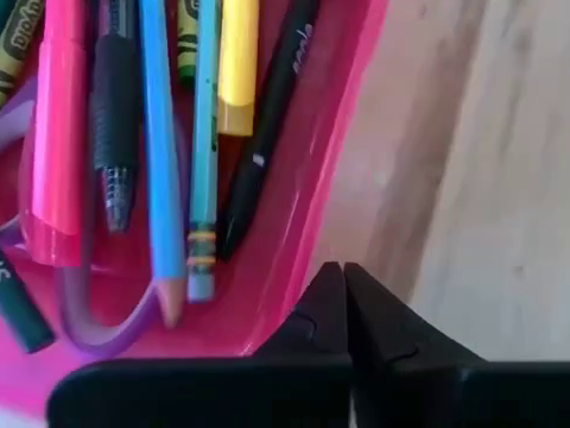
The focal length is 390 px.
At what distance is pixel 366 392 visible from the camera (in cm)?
7.7

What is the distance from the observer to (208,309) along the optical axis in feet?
0.396

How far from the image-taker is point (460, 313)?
117 mm

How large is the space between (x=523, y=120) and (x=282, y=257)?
9.6cm

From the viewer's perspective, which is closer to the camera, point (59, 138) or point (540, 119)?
point (59, 138)

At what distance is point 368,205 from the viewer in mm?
125

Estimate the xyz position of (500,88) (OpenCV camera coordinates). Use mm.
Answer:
(77, -45, 131)

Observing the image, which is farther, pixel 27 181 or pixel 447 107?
pixel 447 107

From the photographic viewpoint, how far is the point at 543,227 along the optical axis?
0.396 ft

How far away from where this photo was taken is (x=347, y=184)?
0.415 feet

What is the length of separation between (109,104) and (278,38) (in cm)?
5.8

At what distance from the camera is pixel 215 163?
11.3 cm

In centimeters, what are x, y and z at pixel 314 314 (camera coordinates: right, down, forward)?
(0.6, 1.9, 7.4)

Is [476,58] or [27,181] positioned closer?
[27,181]

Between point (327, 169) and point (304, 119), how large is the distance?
1.9 cm

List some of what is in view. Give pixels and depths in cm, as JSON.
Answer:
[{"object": "pink pen", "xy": [62, 132], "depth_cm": 10.7}, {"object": "yellow pen", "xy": [240, 60], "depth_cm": 11.6}, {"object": "black pen", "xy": [268, 132], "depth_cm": 12.4}]

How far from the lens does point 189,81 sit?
0.120m
